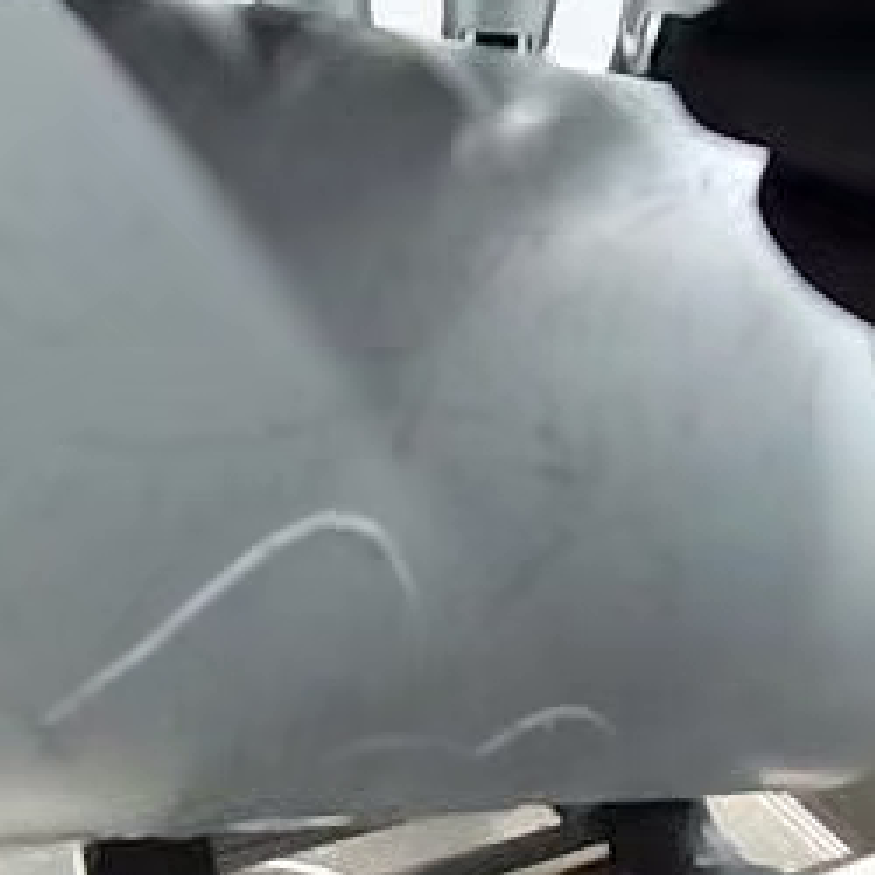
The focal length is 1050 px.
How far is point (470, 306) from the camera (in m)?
0.088
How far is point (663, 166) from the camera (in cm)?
9.7
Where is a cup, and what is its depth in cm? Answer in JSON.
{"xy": [134, 397], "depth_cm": 7.8}
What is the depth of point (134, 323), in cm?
7.9
